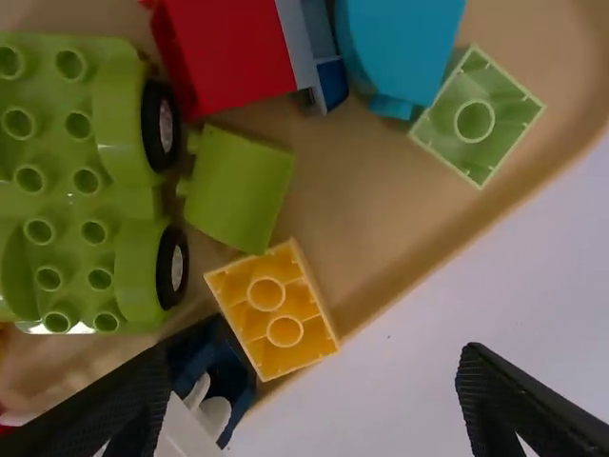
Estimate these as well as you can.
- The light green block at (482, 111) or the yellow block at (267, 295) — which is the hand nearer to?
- The yellow block.
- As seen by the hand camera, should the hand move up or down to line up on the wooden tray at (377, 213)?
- Up.
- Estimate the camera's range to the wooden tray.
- Around 145mm.
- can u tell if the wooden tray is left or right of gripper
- Right.
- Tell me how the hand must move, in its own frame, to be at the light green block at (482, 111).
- Right: 53mm; up: 56mm; forward: 51mm.
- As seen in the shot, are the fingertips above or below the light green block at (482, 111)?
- Below.
